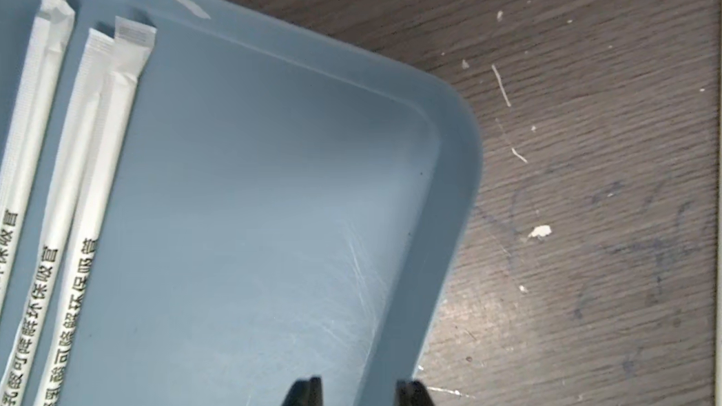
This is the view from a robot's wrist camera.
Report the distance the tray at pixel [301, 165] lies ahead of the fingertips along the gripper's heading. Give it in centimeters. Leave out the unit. 9.4
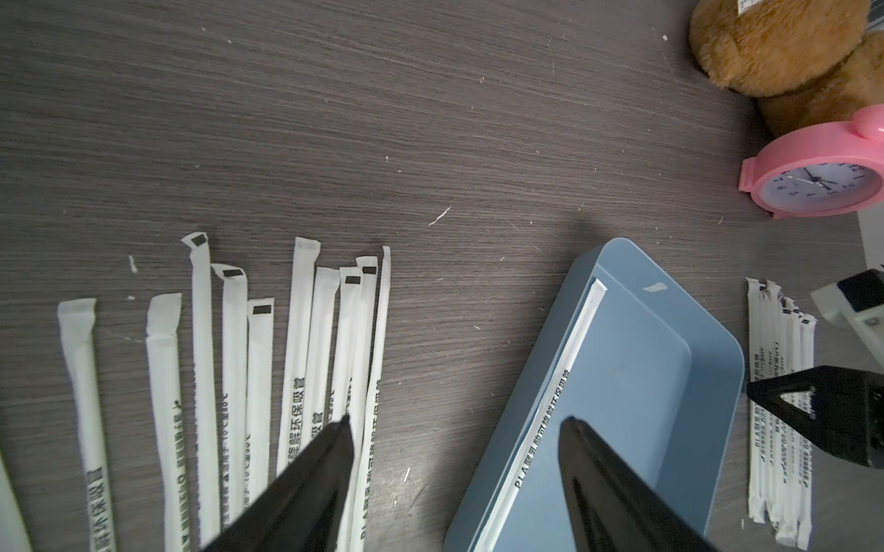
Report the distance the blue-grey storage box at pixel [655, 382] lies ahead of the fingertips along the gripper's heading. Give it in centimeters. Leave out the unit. 14.8
